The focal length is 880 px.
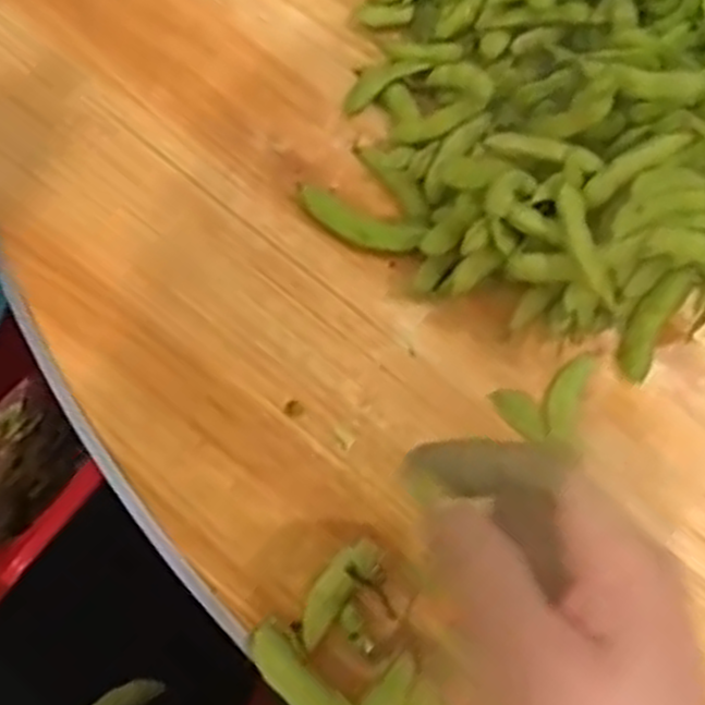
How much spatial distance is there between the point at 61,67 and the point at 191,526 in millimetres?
234

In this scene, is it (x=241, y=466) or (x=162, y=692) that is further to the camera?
(x=162, y=692)

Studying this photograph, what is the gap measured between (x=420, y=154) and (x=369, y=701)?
22.7 centimetres

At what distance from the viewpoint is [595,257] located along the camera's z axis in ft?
1.14

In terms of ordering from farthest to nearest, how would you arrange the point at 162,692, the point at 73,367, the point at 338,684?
1. the point at 162,692
2. the point at 73,367
3. the point at 338,684

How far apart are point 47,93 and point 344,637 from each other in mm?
288

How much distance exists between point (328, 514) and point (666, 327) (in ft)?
0.56

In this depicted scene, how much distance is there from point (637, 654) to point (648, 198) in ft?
0.57

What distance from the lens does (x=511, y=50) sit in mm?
401

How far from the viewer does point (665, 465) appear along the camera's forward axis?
379 millimetres

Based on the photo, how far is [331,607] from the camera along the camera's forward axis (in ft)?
1.16

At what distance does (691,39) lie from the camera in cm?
38.3

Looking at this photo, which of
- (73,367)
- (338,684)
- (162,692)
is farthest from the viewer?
(162,692)

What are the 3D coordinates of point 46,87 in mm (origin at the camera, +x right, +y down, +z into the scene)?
(-154, -133, 424)

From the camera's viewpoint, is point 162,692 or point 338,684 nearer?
point 338,684

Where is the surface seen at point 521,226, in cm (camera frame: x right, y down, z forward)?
(6.9, -5.3, 35.2)

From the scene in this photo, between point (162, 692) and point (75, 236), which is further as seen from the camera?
point (162, 692)

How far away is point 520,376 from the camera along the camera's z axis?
389 millimetres

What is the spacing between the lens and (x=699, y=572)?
1.203 ft

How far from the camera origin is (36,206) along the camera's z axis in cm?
40.9

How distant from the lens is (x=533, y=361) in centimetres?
39.2

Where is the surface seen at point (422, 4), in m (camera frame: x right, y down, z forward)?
(0.036, -0.180, 0.430)

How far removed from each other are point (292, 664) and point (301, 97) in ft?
0.84
